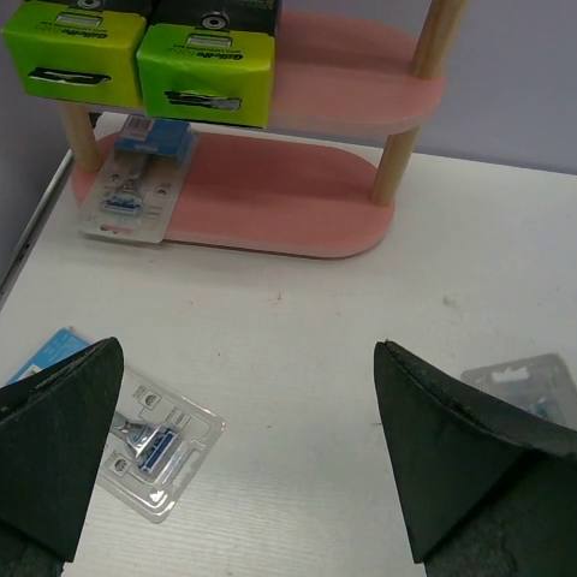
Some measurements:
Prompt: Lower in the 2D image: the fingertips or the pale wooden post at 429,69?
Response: the fingertips

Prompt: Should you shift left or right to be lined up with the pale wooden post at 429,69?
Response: right

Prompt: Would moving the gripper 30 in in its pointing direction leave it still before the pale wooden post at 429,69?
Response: no

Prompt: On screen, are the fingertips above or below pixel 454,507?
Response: above

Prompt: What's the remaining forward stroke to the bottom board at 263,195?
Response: around 370 mm

